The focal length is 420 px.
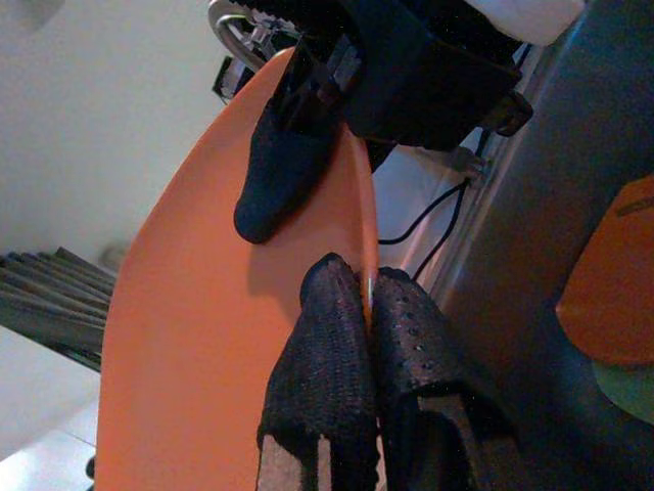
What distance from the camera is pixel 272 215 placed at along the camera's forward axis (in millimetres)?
149

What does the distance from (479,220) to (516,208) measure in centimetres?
4.1

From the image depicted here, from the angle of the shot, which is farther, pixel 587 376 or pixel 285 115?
pixel 587 376

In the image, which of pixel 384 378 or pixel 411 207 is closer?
pixel 384 378

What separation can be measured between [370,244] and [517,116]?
9.1cm

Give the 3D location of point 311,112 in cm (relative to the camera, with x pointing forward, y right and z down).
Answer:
(13.1, -0.5, -4.4)

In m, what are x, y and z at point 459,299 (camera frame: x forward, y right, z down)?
(0.455, 0.146, 0.057)

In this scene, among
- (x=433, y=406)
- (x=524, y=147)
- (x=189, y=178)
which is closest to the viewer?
(x=433, y=406)

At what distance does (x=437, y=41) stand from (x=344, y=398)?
0.071m

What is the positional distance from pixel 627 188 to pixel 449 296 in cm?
21.3

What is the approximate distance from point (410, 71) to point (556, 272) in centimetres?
43.5

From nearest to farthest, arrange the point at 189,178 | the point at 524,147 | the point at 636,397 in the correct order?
1. the point at 189,178
2. the point at 636,397
3. the point at 524,147

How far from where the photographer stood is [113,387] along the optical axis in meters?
0.243

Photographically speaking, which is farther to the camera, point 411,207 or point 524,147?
point 411,207

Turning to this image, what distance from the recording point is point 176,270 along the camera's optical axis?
0.756 ft

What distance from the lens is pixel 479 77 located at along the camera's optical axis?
0.316 ft

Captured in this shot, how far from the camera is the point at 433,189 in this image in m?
0.549

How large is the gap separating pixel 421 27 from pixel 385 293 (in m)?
0.055

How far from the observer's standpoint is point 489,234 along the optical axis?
0.459 metres

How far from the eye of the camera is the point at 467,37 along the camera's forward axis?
0.289 ft

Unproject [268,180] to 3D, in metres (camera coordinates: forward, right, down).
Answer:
(0.144, -0.021, -0.024)

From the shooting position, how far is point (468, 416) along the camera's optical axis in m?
0.060

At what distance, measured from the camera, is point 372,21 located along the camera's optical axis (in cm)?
9.2
